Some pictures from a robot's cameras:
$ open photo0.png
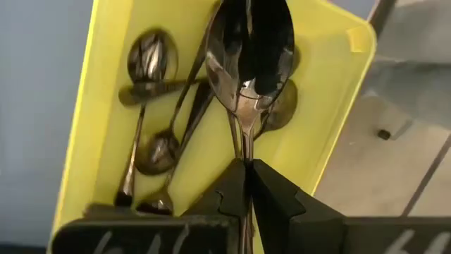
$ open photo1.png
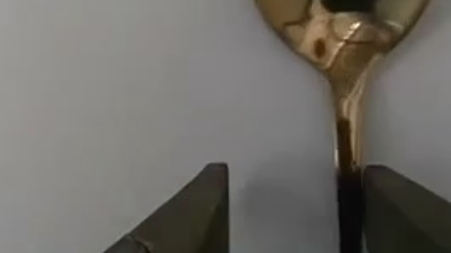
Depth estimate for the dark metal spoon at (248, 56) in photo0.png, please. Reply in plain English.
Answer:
Relative to the camera, the dark metal spoon at (248, 56) in photo0.png sits at a depth of 95 millimeters.
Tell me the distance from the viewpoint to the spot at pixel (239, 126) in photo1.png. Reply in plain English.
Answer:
The spot at pixel (239, 126) in photo1.png appears at a camera distance of 115 millimeters.
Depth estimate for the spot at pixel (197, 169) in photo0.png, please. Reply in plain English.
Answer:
Looking through the camera, the spot at pixel (197, 169) in photo0.png is about 236 millimeters away.
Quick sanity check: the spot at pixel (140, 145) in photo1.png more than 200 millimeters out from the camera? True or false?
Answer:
false
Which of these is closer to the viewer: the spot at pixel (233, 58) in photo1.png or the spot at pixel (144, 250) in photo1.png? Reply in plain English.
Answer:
Between the spot at pixel (144, 250) in photo1.png and the spot at pixel (233, 58) in photo1.png, the nearer to the camera turns out to be the spot at pixel (144, 250) in photo1.png.
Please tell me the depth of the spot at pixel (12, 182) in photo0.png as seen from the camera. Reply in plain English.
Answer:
Along the camera's viewing axis, the spot at pixel (12, 182) in photo0.png is 197 millimeters out.
